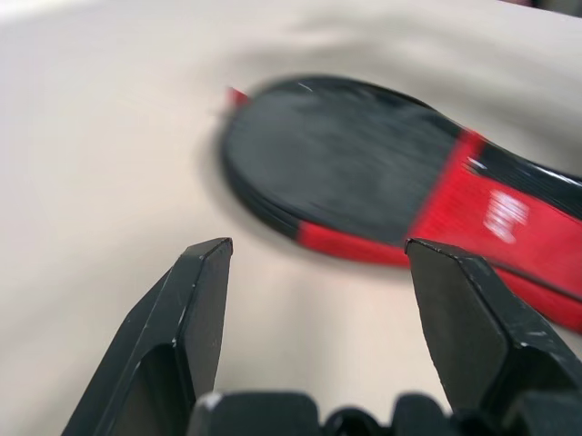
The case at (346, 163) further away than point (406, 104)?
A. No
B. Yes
A.

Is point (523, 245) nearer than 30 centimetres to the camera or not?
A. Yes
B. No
A.

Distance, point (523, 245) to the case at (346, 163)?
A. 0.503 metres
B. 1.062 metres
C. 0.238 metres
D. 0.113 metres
D.

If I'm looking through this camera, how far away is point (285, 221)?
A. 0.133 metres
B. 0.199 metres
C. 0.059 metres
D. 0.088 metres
B.

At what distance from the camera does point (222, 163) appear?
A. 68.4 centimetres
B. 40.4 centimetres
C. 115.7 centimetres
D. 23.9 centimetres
D.

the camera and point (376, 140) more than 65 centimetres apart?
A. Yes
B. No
B.

